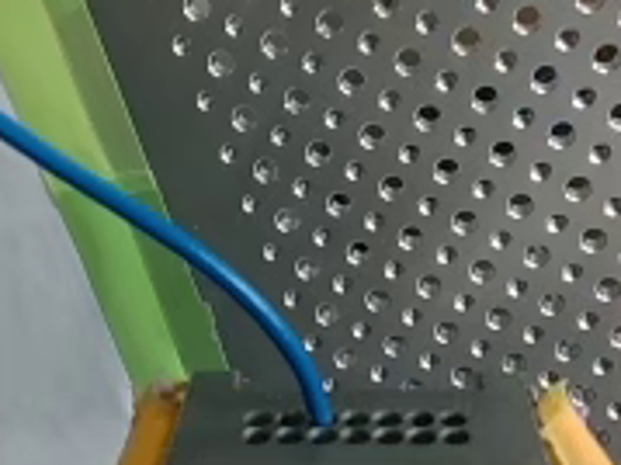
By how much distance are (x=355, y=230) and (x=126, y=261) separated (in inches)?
3.47

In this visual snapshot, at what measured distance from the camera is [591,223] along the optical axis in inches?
14.13

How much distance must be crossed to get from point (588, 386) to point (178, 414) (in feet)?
0.956

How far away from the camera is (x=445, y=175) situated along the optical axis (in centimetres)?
36.4

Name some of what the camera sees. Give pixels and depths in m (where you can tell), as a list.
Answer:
- cable (119, 206)
- green tape (32, 15): 0.360 m

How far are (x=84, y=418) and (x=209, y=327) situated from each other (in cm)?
7.5

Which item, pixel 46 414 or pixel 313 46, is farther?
pixel 46 414

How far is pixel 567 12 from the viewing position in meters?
0.332

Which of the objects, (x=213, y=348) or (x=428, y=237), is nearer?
(x=428, y=237)

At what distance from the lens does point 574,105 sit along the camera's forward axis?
34.4 cm

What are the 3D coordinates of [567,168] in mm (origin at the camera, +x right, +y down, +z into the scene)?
(87, -22, 352)

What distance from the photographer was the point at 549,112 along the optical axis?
346 mm

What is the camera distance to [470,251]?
1.214ft

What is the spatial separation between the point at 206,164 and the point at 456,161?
88 mm

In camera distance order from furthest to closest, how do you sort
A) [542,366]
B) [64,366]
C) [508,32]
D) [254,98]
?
[64,366] → [542,366] → [254,98] → [508,32]

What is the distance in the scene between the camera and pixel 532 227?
0.362m

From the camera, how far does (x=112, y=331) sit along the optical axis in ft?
1.334

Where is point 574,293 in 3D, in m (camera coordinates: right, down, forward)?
(0.094, 0.022, 0.371)
